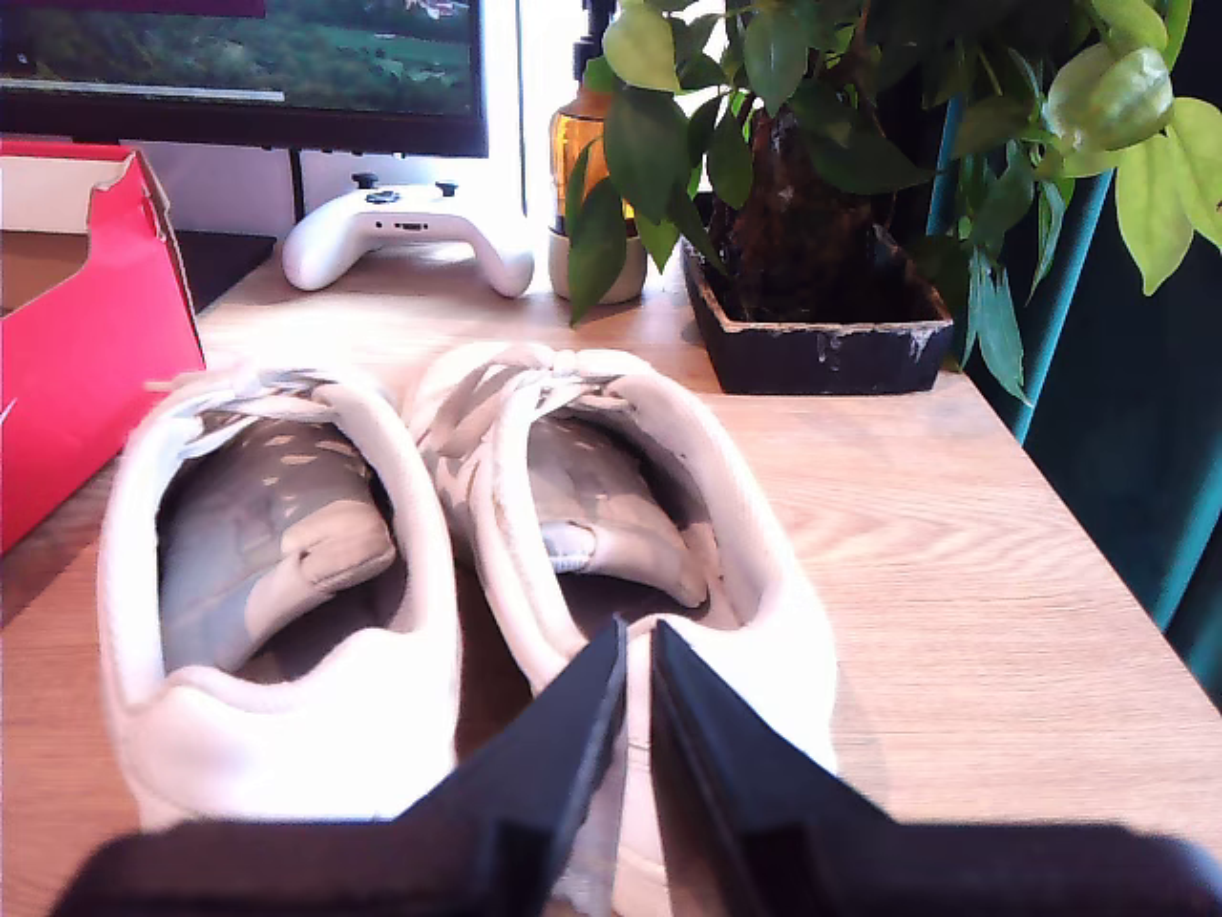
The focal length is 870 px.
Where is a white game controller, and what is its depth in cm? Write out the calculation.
Pixel: (411, 239)
Endpoints: (291, 231), (532, 238)
Size in pixels = √((532 − 291)² + (238 − 231)²) = 241 px
True size ≈ 15.0 cm
Depth = focal length × true size ÷ size in pixels = 870 × 15.0 ÷ 241 = 54.1 cm
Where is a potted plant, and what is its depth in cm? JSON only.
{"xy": [823, 289], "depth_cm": 50.3}
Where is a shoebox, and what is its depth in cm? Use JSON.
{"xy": [88, 325], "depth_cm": 36.1}
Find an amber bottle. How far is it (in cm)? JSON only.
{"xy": [573, 153], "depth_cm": 49.2}
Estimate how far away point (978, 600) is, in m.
0.327
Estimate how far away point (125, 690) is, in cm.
18.5
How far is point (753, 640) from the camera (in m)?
0.205
